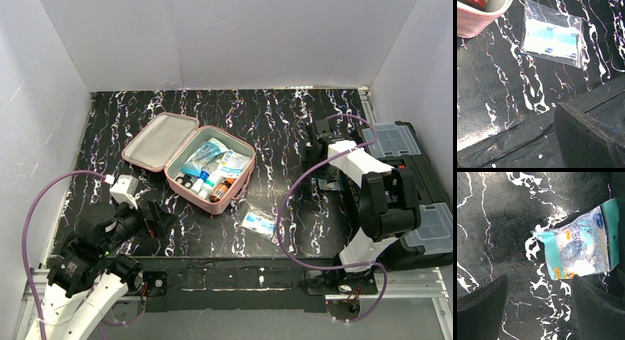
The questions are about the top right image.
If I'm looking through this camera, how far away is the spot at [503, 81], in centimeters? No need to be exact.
roughly 39 cm
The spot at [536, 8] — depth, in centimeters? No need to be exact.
roughly 45 cm
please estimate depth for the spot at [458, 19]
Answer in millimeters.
roughly 306 mm
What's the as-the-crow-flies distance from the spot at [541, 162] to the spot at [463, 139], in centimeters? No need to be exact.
roughly 13 cm
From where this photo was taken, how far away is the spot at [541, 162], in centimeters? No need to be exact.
roughly 41 cm
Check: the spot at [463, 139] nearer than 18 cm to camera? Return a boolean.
false
